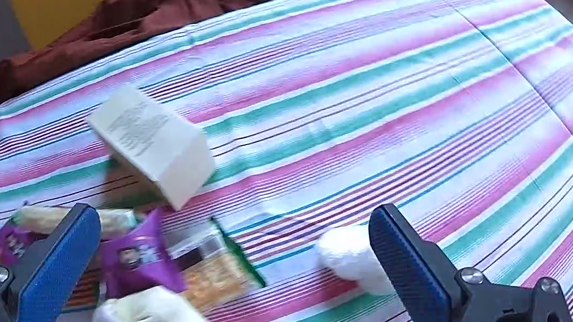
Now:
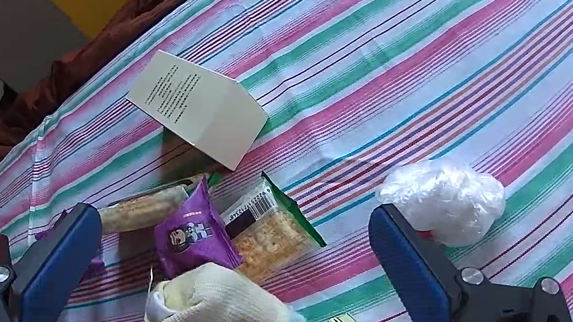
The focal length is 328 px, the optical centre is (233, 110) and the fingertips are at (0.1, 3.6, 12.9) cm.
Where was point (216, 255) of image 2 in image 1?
[163, 280]
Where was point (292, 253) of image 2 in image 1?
[236, 291]
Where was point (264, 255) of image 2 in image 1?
[209, 290]
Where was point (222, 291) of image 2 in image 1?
[171, 312]
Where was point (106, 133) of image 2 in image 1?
[47, 146]
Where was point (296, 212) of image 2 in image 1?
[241, 255]
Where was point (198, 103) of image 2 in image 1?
[164, 141]
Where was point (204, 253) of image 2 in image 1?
[154, 275]
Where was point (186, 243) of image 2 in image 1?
[136, 263]
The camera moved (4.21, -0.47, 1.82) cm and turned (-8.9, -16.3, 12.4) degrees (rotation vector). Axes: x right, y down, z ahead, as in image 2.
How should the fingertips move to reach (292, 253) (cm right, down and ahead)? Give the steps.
Same point in image 1: (236, 291)
Lens distortion: large, but it mostly cancels out here
With the camera's turn undone = (236, 291) rotated by (8.9, 16.3, -12.4) degrees = (362, 223)
Parallax in x = 362 - 292 = 70 px
Pixels from centre = 362 - 233 = 129 px
Depth = (focal length * move right - pixels from centre * move ahead) / parallax = (328 * 4.21 - 129 * 1.82) / 70 = (1380.88 - 234.78) / 70 = 1146.1 / 70 = 16.4 cm
Right of the camera: about 3.2 cm
Down from the camera: about 7.7 cm
From the fingertips = (right, down, depth) - fingertips = (3.2, 7.7, 16.4) - (0.1, 3.6, 12.9) = (3.1, 4.1, 3.5) cm
Between the fingers? no
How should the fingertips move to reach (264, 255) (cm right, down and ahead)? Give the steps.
Same point in image 1: (209, 290)
Lens distortion: large, but it mostly cancels out here
With the camera's turn undone = (209, 290) rotated by (8.9, 16.3, -12.4) degrees = (334, 224)
Parallax in x = 334 - 264 = 70 px
Pixels from centre = 334 - 233 = 101 px
Depth = (focal length * move right - pixels from centre * move ahead) / parallax = (328 * 4.21 - 101 * 1.82) / 70 = (1380.88 - 183.82) / 70 = 1197.06 / 70 = 17.1 cm
Right of the camera: about 1.7 cm
Down from the camera: about 8.2 cm
From the fingertips = (right, down, depth) - fingertips = (1.7, 8.2, 17.1) - (0.1, 3.6, 12.9) = (1.6, 4.6, 4.2) cm
Between the fingers? no
